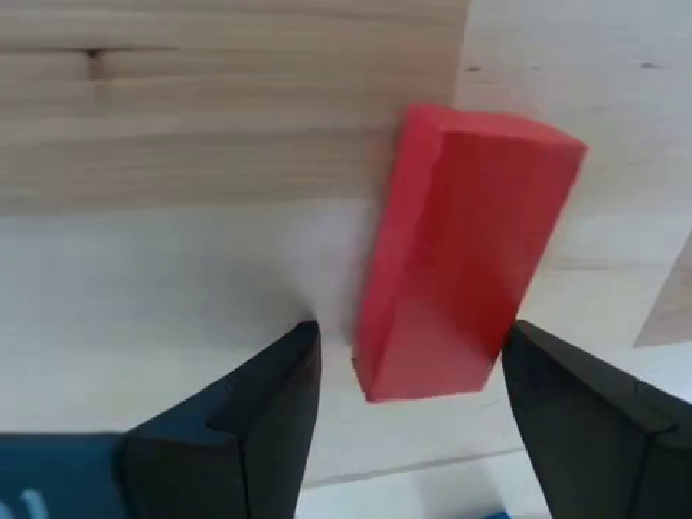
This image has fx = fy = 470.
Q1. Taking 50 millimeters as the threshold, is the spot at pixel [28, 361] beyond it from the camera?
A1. yes

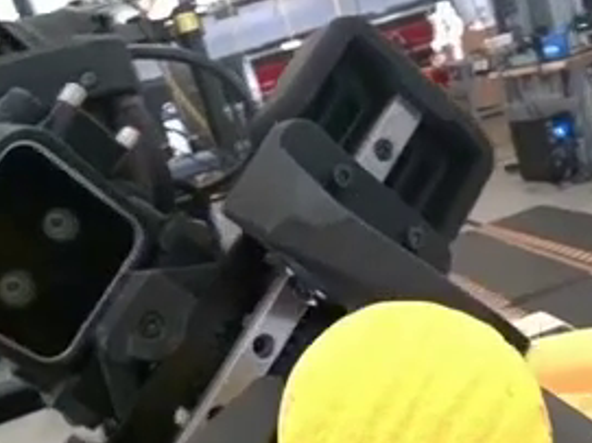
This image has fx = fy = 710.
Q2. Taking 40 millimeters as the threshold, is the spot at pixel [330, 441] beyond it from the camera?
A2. yes

